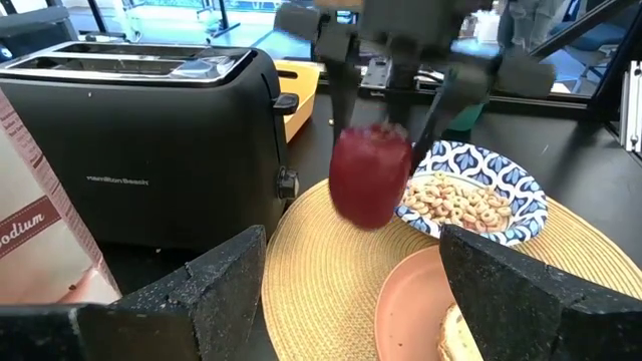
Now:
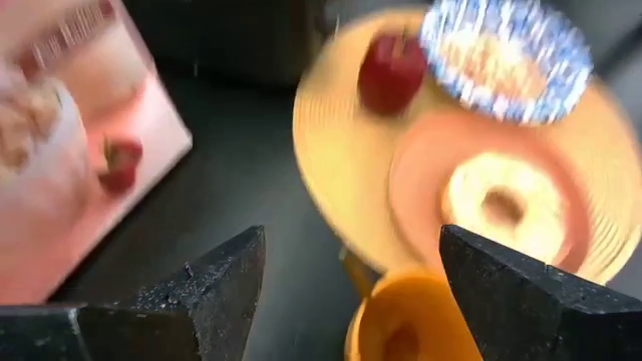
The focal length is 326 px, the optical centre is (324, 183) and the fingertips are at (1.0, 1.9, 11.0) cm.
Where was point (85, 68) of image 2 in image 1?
[12, 272]
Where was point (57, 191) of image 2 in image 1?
out of view
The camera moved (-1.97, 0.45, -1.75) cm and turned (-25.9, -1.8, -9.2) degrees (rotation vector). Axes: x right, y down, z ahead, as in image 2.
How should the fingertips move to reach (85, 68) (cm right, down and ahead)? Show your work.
Match in image 1: (12, 272)
Lens distortion: small
Without the rotation = (12, 272) rotated by (25.9, 1.8, 9.2) degrees = (28, 72)
Shift in x = 28 - 85 = -57 px
Pixels from centre = 28 - 324 = -296 px
Depth = (focal length × move right - pixels from centre × move ahead) / shift = (326 × (-1.97) - (-296) × (-1.75)) / (-57) = (-642.22 - 518) / (-57) = -1160.22 / (-57) = 20.4 cm
Right of the camera ≈ -15.1 cm
Down from the camera ≈ -7.3 cm
Offset = (right, down, depth) - fingertips = (-15.1, -7.3, 20.4) - (1.0, 1.9, 11.0) = (-16.1, -9.2, 9.4) cm
Between the fingers? no
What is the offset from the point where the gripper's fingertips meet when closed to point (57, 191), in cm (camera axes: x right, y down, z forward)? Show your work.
Match in image 1: out of view, so can't triangulate
Estimated depth ≈ 21.5 cm
Right of the camera ≈ -17.8 cm
Down from the camera ≈ 0.5 cm
Offset = (right, down, depth) - fingertips = (-17.8, 0.5, 21.5) - (1.0, 1.9, 11.0) = (-18.8, -1.4, 10.5) cm
Between the fingers? no
